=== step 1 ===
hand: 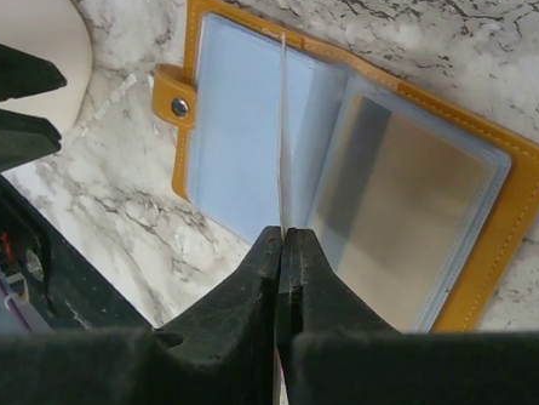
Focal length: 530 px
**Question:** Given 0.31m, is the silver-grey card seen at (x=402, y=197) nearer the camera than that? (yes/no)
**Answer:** Yes.

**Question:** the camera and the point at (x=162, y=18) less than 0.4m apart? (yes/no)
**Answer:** Yes.

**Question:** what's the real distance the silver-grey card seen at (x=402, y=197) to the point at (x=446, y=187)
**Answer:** ~0.017m

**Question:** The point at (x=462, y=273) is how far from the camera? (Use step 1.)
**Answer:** Maybe 0.177m.

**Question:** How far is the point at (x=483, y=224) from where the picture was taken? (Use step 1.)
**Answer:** Looks like 0.166m.

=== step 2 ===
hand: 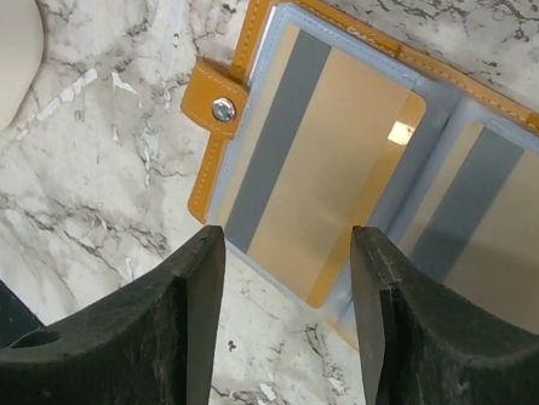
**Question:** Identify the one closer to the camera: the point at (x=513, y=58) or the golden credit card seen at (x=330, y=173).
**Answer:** That's the point at (x=513, y=58).

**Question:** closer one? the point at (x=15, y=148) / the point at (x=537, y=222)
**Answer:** Closer: the point at (x=537, y=222)

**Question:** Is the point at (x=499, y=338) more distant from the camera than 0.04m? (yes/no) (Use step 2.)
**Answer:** Yes.

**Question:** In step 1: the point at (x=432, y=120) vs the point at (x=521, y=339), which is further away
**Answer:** That would be the point at (x=432, y=120).

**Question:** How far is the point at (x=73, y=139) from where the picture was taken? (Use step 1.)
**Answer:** Roughly 0.374m.

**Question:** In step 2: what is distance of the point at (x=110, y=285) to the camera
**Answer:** Maybe 0.289m.

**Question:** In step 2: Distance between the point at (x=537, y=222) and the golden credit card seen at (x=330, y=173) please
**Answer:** Around 0.064m.

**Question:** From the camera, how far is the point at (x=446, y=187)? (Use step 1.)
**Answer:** Its depth is about 0.169m.

